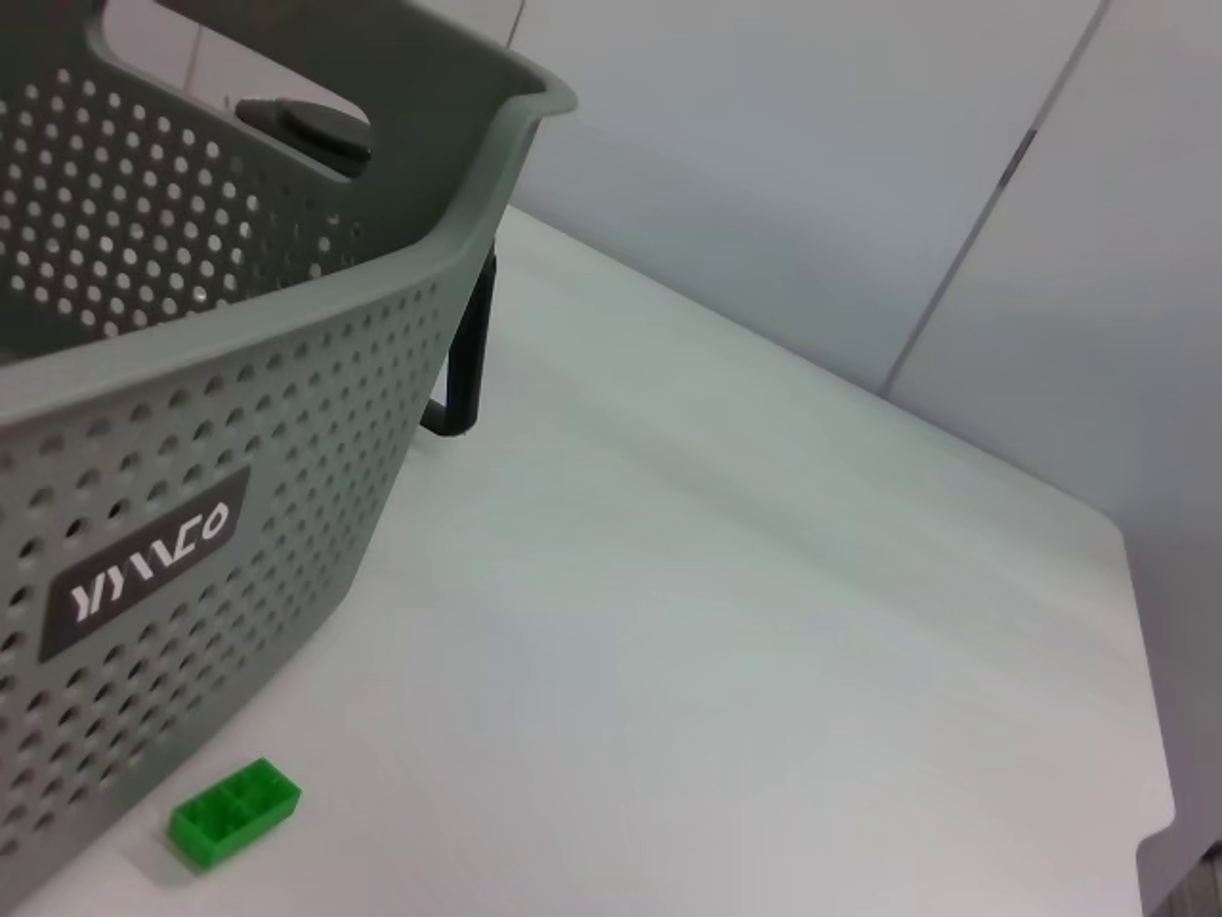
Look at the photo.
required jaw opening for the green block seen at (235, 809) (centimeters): 1.8
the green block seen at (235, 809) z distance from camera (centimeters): 30.9
